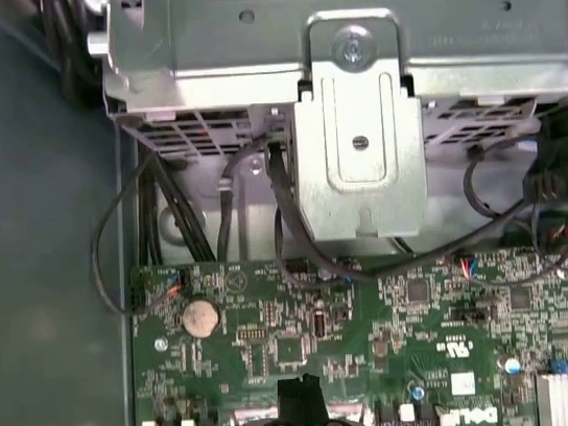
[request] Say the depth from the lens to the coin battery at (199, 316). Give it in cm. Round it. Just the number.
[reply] 23
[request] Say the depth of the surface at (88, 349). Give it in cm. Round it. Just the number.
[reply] 18
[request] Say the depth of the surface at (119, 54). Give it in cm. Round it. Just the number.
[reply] 10
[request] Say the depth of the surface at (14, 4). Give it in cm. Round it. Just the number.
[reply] 14
